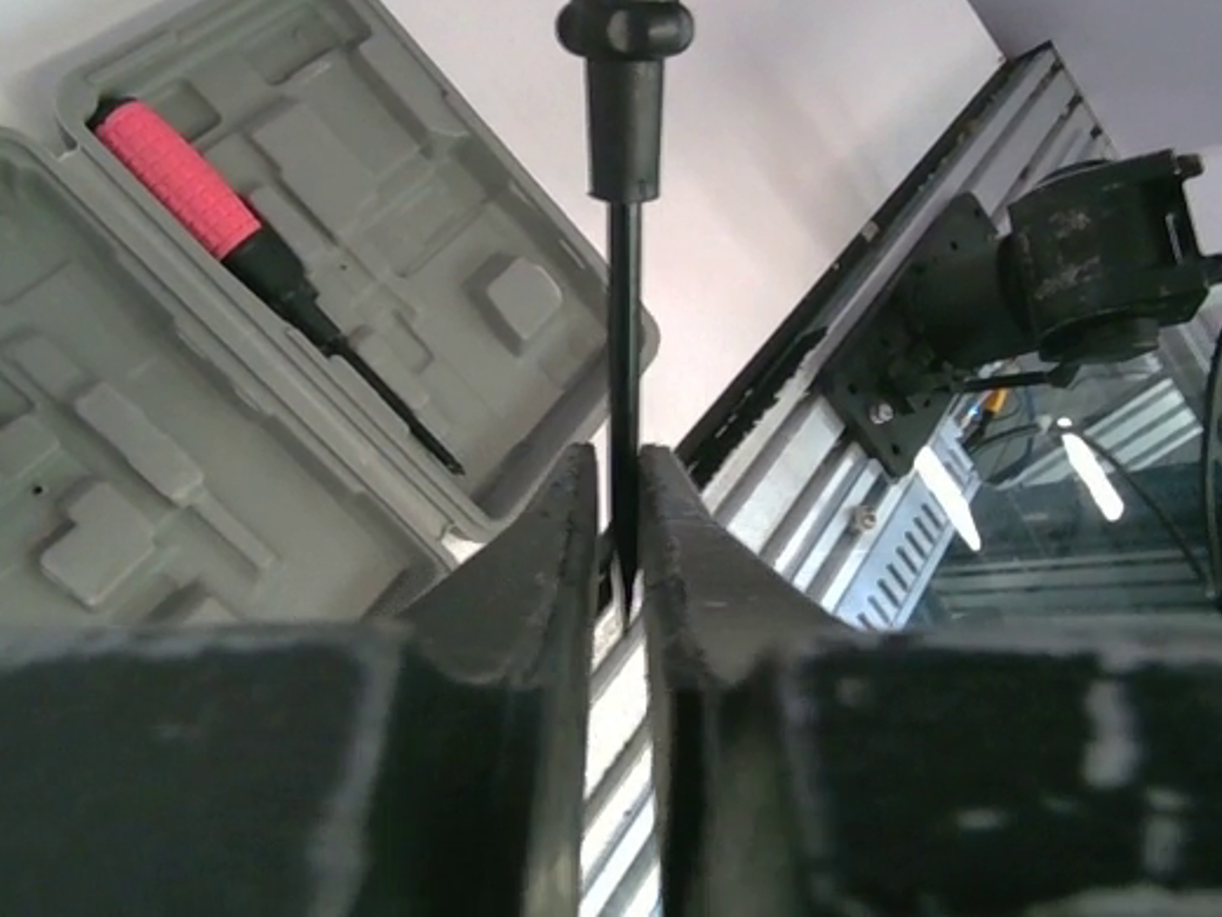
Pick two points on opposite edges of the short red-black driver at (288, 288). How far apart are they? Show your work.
Physical span ≈ 16.0 cm
Endpoints: (104, 100), (455, 460)
Span in pixels = √((455 − 104)² + (460 − 100)²) = 503 px
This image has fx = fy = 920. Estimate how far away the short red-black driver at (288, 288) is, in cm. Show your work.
Distance = focal length × physical span ÷ span in pixels = 920 × 16.0 ÷ 503 = 29.3 cm
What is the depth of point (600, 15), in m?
0.104
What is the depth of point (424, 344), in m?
0.334
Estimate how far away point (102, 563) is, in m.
0.252
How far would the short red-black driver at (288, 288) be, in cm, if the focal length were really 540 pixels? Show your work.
Distance = focal length × physical span ÷ span in pixels = 540 × 16.0 ÷ 503 = 17.2 cm
